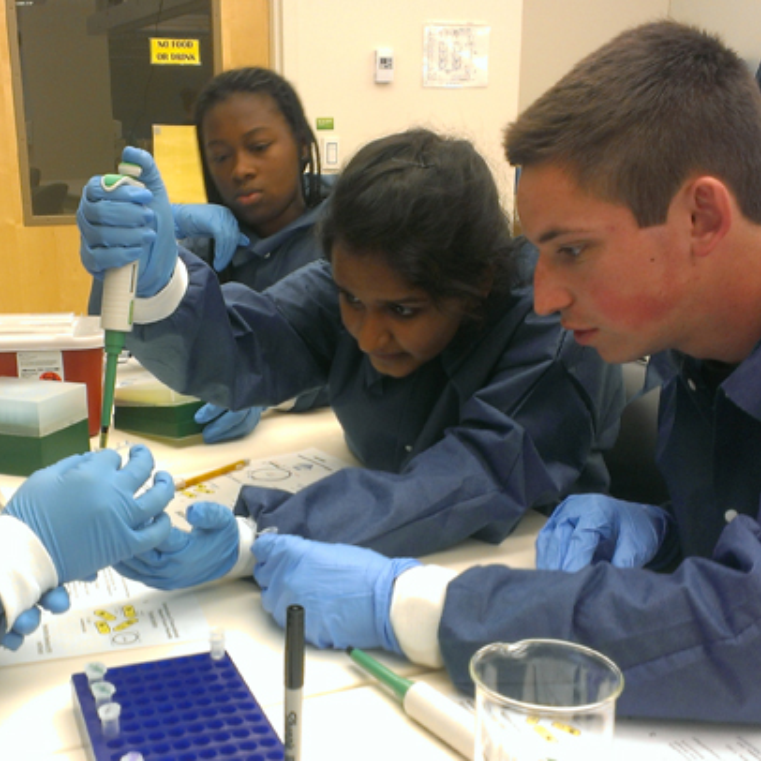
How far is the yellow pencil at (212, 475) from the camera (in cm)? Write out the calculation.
Opposite edges: (175, 487), (249, 462)
Actual size across the view ≈ 11.2 cm
Size in pixels = sqrt((249 - 175)^2 + (487 - 462)^2) = 78 px
Focal length ≈ 910 px
Distance = focal length * actual size / size in pixels = 910 * 11.2 / 78 = 130.7 cm
